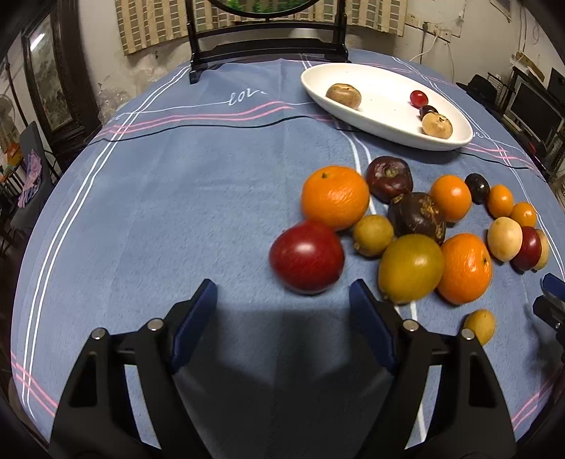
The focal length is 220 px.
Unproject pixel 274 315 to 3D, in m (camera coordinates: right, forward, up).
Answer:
(-0.004, 0.114, -0.051)

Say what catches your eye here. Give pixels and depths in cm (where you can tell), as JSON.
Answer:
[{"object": "small yellow-green fruit", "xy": [373, 236], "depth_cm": 11.7}, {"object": "round dark-red apple-like fruit", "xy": [306, 257], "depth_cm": 9.9}, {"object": "large orange", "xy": [334, 198], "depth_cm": 12.2}, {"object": "bigger olive-yellow fruit", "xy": [410, 269], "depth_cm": 9.6}, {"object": "table", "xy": [159, 198], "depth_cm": 16.6}, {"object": "white oval dish", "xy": [374, 117]}]

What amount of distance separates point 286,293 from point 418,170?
0.574 feet

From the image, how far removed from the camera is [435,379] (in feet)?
0.27

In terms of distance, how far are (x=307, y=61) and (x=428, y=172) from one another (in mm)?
417

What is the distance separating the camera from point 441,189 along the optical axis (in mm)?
136

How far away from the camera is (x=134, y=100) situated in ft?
0.96

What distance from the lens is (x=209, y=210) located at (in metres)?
0.16

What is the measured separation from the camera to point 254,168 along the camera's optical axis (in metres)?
0.18

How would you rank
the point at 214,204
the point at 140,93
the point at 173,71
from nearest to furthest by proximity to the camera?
the point at 214,204, the point at 173,71, the point at 140,93

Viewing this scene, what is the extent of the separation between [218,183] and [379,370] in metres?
0.18

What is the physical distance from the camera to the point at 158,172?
0.605 feet

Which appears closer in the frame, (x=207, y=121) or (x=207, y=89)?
(x=207, y=121)

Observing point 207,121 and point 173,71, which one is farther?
point 173,71

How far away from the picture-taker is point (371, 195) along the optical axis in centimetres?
16.5

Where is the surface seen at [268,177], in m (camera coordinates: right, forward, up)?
(-0.011, 0.174, 0.037)

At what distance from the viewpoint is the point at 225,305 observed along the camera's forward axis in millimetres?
117

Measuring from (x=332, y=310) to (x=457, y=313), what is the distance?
0.09 metres
